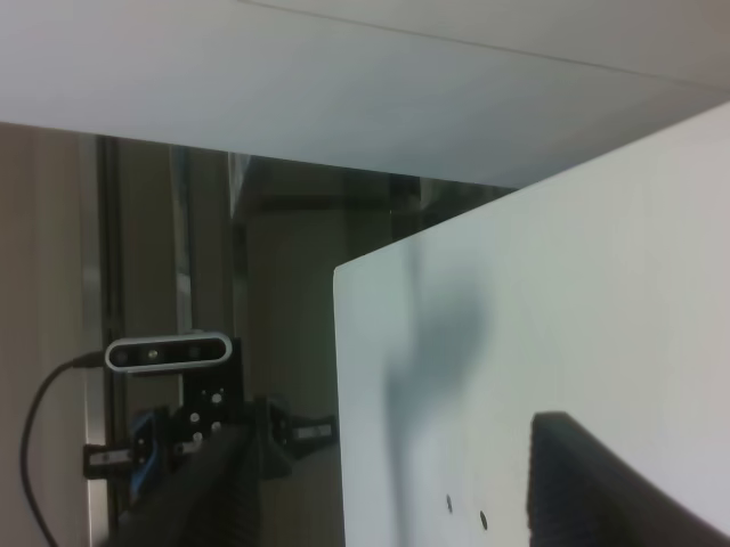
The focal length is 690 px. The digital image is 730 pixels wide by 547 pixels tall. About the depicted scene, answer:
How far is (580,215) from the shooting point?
33.2 cm

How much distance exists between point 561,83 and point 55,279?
4.313ft

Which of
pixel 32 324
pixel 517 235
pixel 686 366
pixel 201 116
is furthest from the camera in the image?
pixel 32 324

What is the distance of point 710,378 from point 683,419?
23 mm

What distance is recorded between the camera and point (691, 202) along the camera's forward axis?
0.258 meters

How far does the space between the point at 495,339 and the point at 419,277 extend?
15.8 centimetres

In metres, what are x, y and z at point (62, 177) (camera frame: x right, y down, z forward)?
(-0.674, -0.217, 1.548)

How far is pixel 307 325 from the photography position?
1693mm

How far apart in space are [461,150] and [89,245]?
1.159 m

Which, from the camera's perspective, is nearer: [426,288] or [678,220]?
[678,220]

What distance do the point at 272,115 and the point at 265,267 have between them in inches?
45.48

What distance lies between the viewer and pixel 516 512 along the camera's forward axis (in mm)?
413

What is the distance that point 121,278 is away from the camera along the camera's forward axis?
1594 mm

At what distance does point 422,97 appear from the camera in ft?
1.658

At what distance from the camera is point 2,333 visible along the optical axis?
4.729ft

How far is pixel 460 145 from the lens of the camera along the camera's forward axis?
598 mm

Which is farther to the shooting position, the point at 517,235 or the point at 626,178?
the point at 517,235

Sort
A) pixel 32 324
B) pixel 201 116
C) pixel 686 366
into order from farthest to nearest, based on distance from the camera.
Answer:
pixel 32 324, pixel 201 116, pixel 686 366

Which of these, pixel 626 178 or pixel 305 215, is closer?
pixel 626 178

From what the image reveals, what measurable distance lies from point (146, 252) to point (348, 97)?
1217 mm

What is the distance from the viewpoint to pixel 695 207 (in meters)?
0.256

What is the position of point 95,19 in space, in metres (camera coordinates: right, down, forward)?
(-0.161, -0.151, 0.414)

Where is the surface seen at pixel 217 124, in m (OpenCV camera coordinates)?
(-0.122, -0.122, 0.565)
